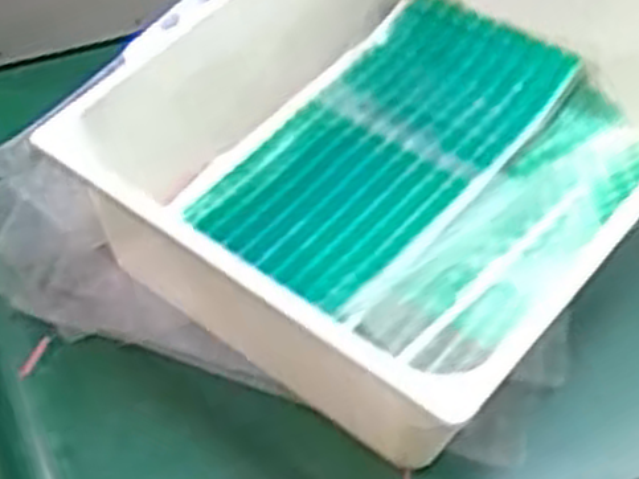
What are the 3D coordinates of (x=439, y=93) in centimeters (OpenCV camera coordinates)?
(7.9, -10.0, 75.2)

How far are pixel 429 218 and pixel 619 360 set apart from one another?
0.447ft

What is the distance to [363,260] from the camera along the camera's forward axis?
654 mm

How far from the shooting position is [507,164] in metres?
0.718

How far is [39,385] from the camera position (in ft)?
2.003

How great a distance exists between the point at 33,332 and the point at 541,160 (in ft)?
1.157

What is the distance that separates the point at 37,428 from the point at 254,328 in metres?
0.139

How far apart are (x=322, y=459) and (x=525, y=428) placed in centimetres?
11.5

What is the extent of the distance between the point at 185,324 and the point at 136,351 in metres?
0.033

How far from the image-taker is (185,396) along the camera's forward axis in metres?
0.615

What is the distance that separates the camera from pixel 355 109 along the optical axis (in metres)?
0.740

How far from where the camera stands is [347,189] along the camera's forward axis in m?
0.691

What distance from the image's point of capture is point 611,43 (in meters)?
0.737

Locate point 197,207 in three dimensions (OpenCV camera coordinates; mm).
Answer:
(-80, -21, 688)

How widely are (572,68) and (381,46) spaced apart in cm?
12.9

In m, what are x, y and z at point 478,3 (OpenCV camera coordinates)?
(0.107, -0.164, 0.772)

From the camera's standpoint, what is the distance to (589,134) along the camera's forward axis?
2.466 ft

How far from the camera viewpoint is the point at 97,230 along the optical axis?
2.175 feet
